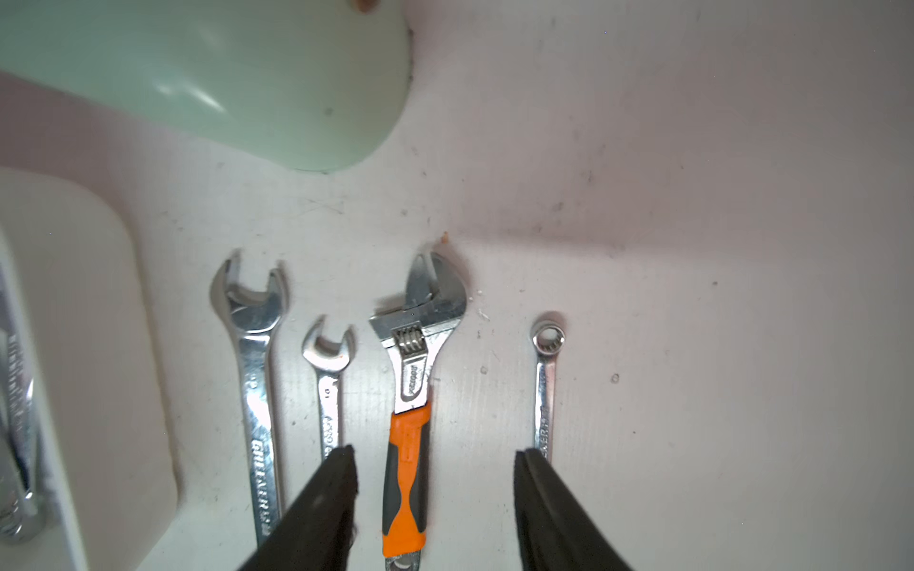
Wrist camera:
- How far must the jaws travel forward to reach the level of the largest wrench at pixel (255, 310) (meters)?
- 0.100 m.
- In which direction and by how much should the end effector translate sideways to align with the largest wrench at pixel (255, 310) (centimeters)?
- Left by 11.2 cm.
